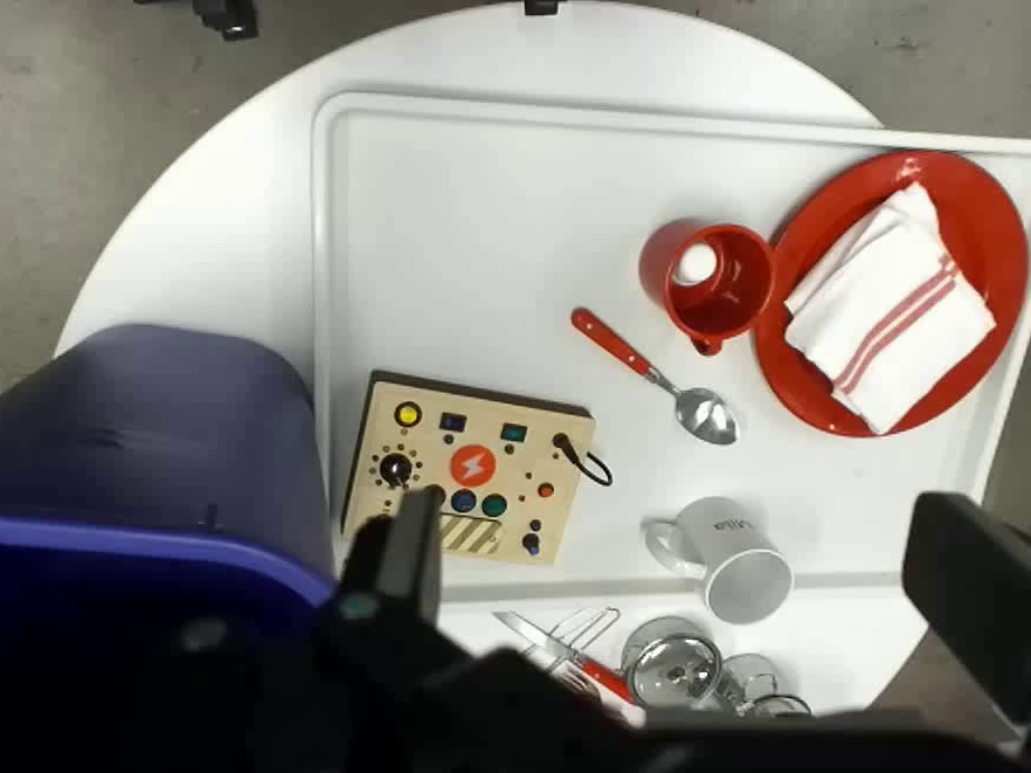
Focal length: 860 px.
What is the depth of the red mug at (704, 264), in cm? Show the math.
Actual size ≈ 10.5 cm
Endpoints: (669, 223), (753, 321)
Size in pixels = √((753 − 669)² + (321 − 223)²) = 129 px
Distance = focal length × actual size / size in pixels = 860 × 10.5 / 129 = 70.0 cm
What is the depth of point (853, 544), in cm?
88.5
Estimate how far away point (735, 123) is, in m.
0.682
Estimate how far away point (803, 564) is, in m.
0.883
